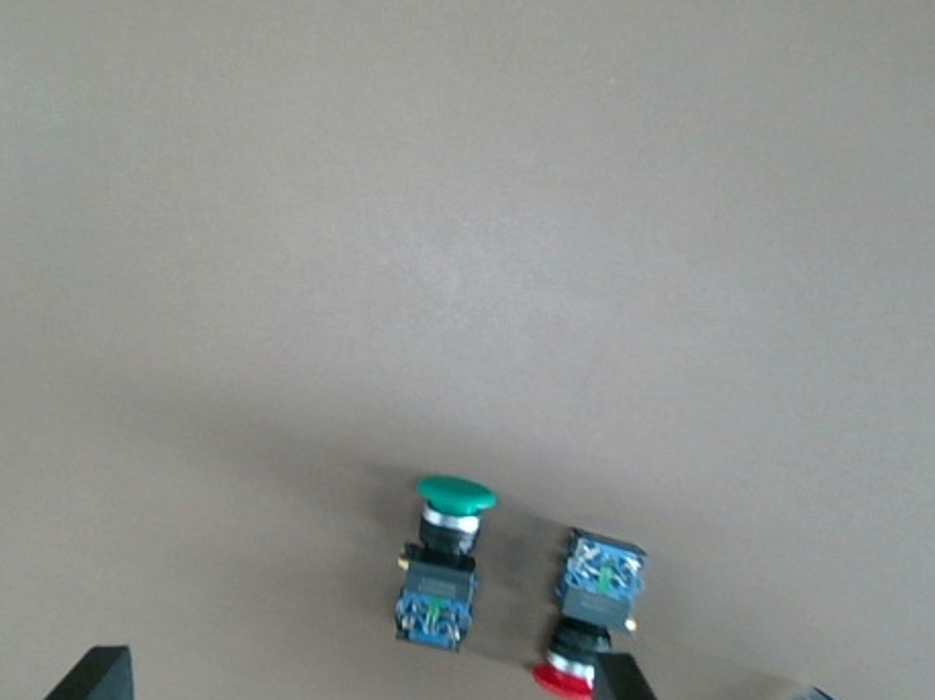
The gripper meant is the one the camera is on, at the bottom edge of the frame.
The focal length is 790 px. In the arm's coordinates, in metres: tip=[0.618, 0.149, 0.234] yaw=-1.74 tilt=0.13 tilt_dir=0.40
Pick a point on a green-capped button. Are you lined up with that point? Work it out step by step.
Green-capped button: at (450, 494)
Going straight down, the gripper lands at: (427, 509)
Offset right in the image ~ 0.011 m
Offset up in the image ~ 0.007 m
Image right, in the arm's axes = (cos(yaw), sin(yaw)) = (cos(-1.74), sin(-1.74)) = (-0.168, -0.986)
Image up, in the arm's axes = (-sin(yaw), cos(yaw)) = (0.986, -0.168)
Move = offset right * image right + offset up * image up = 0.011 * (-0.168, -0.986) + 0.007 * (0.986, -0.168) = (0.005, -0.012) m
Target = tip + move = (0.618, 0.149) + (0.005, -0.012) = (0.623, 0.137) m
Distance to move = sqrt(0.005**2 + (-0.012)**2) = 0.013 m
Lined up (within 0.02 m)? 0.013 < 0.02, so yes
